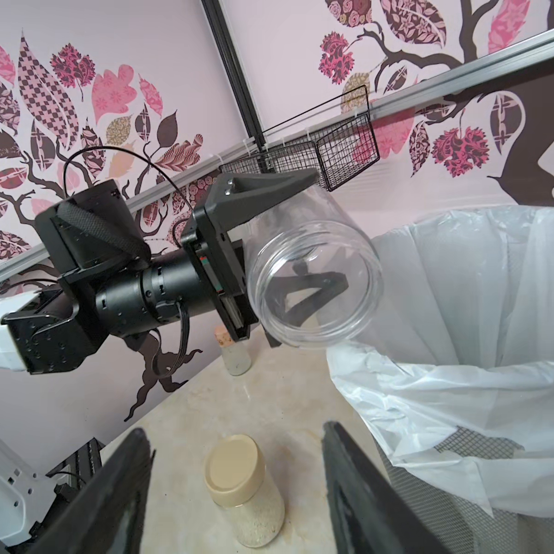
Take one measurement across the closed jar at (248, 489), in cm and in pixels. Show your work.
Physical size ≈ 7.8 cm
Edge pixels: (217, 505), (272, 479)
Size in pixels = √((272 − 217)² + (505 − 479)²) = 61 px
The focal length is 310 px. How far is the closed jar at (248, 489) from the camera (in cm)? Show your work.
Depth = focal length × physical size / size in pixels = 310 × 7.8 / 61 = 39.6 cm
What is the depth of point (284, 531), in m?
0.43
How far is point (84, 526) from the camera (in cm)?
6.1
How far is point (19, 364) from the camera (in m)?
0.28
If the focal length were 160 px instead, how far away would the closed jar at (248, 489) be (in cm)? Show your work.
Depth = focal length × physical size / size in pixels = 160 × 7.8 / 61 = 20.5 cm
